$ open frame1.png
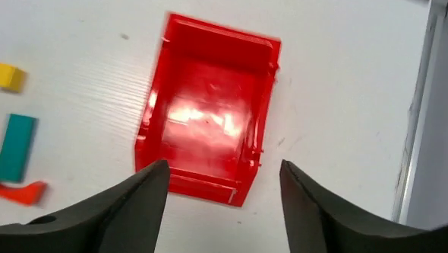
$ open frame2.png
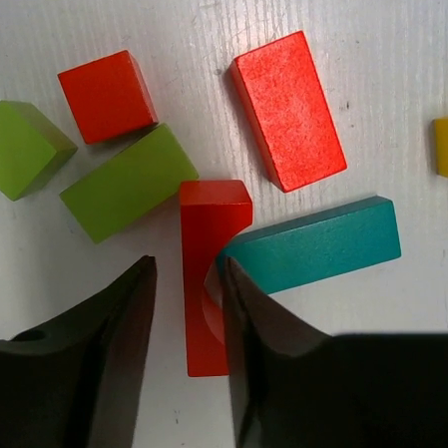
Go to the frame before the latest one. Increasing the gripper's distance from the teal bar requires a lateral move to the right.
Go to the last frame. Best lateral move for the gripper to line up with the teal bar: right.
